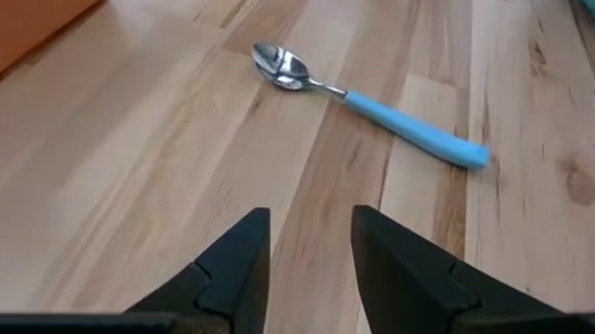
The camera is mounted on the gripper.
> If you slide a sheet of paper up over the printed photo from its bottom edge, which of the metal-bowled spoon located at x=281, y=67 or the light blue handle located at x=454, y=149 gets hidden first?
the light blue handle
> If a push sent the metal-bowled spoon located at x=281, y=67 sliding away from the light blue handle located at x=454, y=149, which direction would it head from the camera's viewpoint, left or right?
left
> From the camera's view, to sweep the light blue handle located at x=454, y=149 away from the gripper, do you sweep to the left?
no
